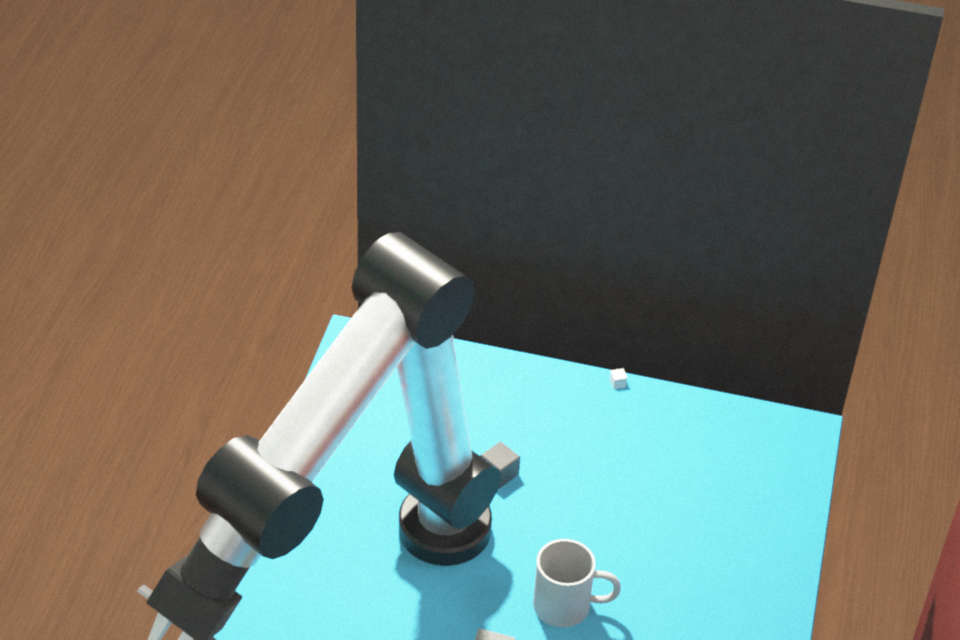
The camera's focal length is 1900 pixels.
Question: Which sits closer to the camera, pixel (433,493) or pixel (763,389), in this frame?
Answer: Pixel (433,493) sits closer.

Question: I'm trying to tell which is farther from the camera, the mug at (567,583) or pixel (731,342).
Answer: Farther: pixel (731,342)

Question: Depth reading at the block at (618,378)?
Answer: 2.7 metres from the camera.

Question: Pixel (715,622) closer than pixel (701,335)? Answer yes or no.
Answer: yes

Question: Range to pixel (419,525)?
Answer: About 2.5 metres from the camera.

